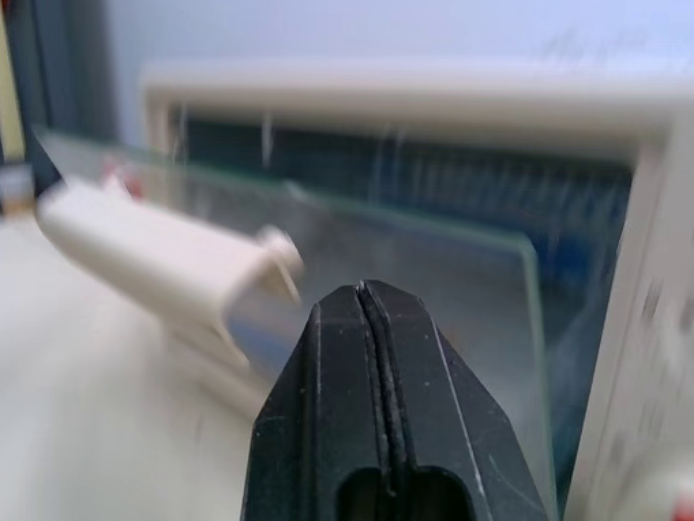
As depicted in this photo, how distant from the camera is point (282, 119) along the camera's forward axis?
226mm

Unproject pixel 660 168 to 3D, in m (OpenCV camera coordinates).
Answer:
(0.078, -0.023, 0.134)

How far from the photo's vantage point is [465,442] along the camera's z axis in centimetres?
6.0

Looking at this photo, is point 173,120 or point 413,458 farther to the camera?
point 173,120

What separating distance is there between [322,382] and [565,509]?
0.500 ft

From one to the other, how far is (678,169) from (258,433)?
0.12m

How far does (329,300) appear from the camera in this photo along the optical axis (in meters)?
0.09

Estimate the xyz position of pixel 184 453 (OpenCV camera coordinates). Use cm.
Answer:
(-9.3, 11.1, 30.5)

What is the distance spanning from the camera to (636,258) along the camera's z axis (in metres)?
0.14

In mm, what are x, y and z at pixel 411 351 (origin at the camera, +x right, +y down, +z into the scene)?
(8, 12, 71)

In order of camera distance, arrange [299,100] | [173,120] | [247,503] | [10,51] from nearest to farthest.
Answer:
[247,503], [299,100], [173,120], [10,51]

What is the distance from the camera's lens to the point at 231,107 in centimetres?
25.0

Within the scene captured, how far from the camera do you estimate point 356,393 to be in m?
0.07

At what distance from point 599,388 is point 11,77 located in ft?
3.52

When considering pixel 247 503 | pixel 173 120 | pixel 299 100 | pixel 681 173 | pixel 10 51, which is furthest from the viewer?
pixel 10 51

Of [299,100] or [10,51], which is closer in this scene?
[299,100]

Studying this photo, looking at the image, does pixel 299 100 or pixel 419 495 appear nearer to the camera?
pixel 419 495

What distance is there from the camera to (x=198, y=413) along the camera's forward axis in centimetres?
34.1

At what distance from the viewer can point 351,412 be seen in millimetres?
62

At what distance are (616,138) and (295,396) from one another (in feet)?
0.39

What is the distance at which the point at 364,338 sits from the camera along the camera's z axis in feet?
0.24

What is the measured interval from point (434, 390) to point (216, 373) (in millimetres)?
286
